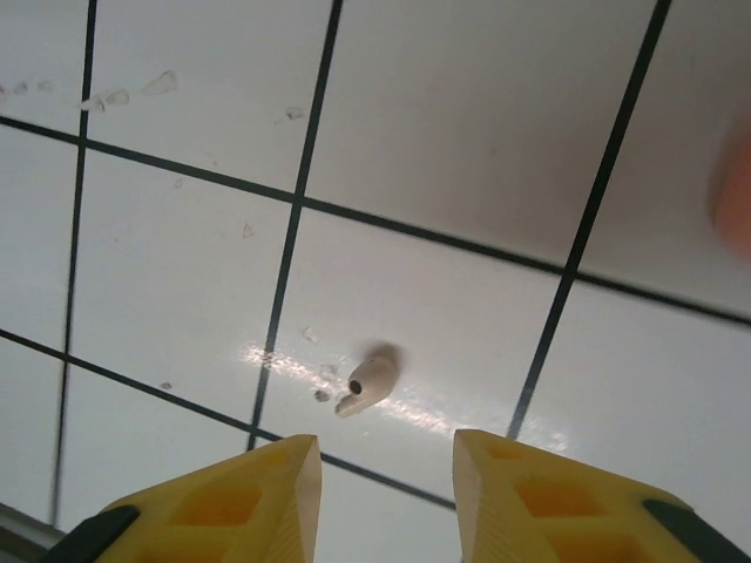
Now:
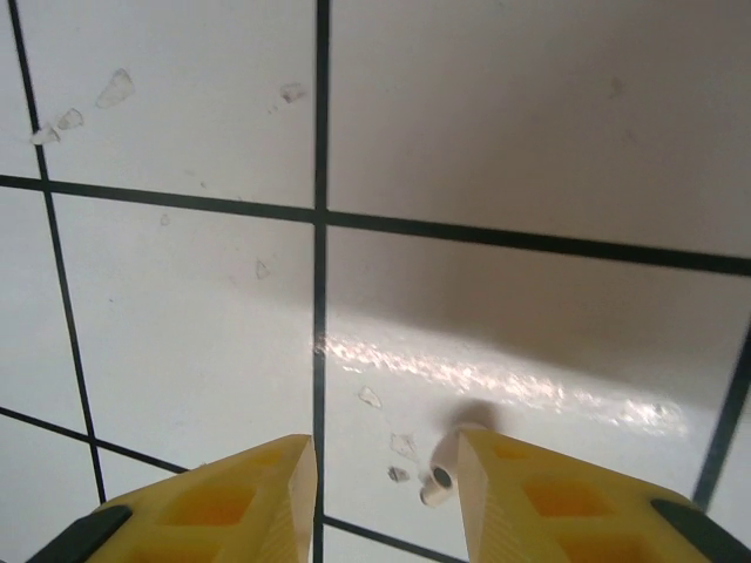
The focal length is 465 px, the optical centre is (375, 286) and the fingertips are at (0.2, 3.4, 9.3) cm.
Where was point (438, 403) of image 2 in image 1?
[359, 342]
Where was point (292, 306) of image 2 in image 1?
[265, 261]
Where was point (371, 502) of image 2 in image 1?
[298, 418]
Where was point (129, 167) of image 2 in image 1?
[158, 141]
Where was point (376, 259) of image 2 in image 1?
[332, 235]
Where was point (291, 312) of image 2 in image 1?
[263, 265]
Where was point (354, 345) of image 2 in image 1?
[306, 295]
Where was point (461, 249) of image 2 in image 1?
[393, 236]
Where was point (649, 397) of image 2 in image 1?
[497, 348]
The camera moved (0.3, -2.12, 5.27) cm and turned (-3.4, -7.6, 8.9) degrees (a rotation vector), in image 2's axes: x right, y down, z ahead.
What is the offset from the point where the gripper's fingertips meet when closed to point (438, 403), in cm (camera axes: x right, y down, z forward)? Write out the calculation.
In image 1: (359, 342)
Lens distortion: small
With the camera's turn undone = (359, 342) rotated by (3.4, 7.6, -8.9) degrees = (427, 311)
Disparity in y = 311 - 403 = -92 px
Pixels from centre = 311 - 286 = 25 px
Depth = (focal length * move down - pixels from centre * move ahead) / disparity = (465 * (-2.12) - 25 * 5.27) / (-92) = (-985.8 - 131.75) / (-92) = -1117.55 / (-92) = 12.1 cm
Right of the camera = (x - centre x) * depth / focal length = (438 - 375) * 12.1 / 465 = 1.6 cm
Down from the camera = (y - centre y) * depth / focal length = (403 - 286) * 12.1 / 465 = 3.0 cm
Offset = (right, down, depth) - fingertips = (1.6, 3.0, 12.1) - (0.2, 3.4, 9.3) = (1.4, -0.4, 2.8) cm
Would closing now pinch that exact spot? no
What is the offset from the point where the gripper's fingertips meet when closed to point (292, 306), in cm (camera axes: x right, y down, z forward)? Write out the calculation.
In image 1: (265, 261)
Lens distortion: small
With the camera's turn undone = (265, 261) rotated by (3.4, 7.6, -8.9) degrees = (323, 246)
Disparity in y = 246 - 306 = -60 px
Pixels from centre = 246 - 286 = -40 px
Depth = (focal length * move down - pixels from centre * move ahead) / disparity = (465 * (-2.12) - (-40) * 5.27) / (-60) = (-985.8 - (-210.8)) / (-60) = -775 / (-60) = 12.9 cm
Right of the camera = (x - centre x) * depth / focal length = (292 - 375) * 12.9 / 465 = -2.3 cm
Down from the camera = (y - centre y) * depth / focal length = (306 - 286) * 12.9 / 465 = 0.6 cm
Offset = (right, down, depth) - fingertips = (-2.3, 0.6, 12.9) - (0.2, 3.4, 9.3) = (-2.5, -2.8, 3.6) cm
Would closing now pinch that exact spot? no
